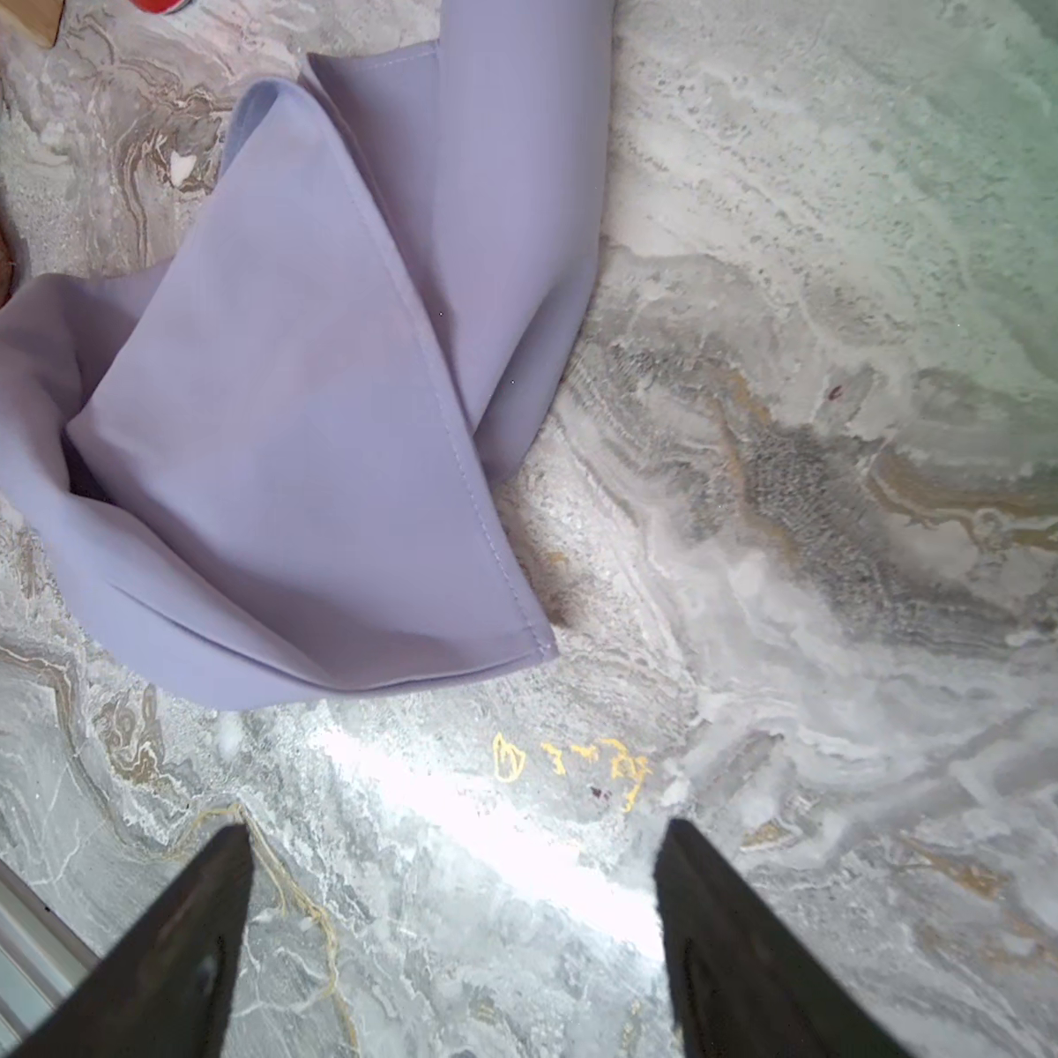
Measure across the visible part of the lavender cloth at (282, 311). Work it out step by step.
Physical span ~ 25.3 cm
Opposite edges: (264, 704), (293, 84)
Span in pixels = sqrt((293 - 264)**2 + (704 - 84)**2) = 621 px
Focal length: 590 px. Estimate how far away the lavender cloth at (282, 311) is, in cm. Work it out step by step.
Distance = focal length * physical span / span in pixels = 590 * 25.3 / 621 = 24.0 cm
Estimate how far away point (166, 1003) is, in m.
0.07
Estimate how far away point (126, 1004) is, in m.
0.06
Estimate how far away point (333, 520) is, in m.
0.23
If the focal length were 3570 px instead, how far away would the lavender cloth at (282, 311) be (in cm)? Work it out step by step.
Distance = focal length * physical span / span in pixels = 3570 * 25.3 / 621 = 145.4 cm
